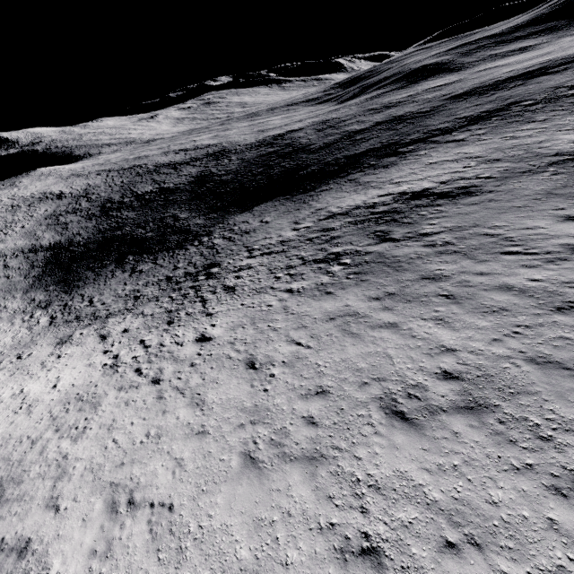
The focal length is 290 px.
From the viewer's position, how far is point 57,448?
36.7ft

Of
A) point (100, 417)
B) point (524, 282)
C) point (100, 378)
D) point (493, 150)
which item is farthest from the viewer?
point (493, 150)

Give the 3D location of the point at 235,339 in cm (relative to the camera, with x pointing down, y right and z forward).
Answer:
(261, -256, 1427)

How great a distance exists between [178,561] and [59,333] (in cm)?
2947

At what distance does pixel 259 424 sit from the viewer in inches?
352

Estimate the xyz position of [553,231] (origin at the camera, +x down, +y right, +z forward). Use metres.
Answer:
(-2.40, 11.61, 12.48)

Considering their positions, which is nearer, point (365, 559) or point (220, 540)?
point (365, 559)

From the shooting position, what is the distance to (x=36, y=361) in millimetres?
22625

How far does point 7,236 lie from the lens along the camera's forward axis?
186 ft

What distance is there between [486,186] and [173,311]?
23.6 metres

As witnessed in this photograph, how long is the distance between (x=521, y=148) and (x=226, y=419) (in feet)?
92.5

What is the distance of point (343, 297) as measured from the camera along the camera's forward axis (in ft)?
46.2

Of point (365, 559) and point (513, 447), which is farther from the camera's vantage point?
point (513, 447)

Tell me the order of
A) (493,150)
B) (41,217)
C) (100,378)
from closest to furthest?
(100,378), (493,150), (41,217)

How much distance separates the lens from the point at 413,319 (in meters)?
10.8

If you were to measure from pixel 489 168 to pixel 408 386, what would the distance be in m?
20.9

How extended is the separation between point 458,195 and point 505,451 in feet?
58.4

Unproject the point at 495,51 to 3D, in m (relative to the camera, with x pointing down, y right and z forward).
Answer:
(-62.96, 55.76, 76.75)

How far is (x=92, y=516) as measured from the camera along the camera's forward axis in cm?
793

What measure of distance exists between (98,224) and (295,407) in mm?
62462

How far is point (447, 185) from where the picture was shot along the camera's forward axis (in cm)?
2164

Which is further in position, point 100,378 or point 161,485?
point 100,378

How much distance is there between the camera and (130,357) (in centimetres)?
1711
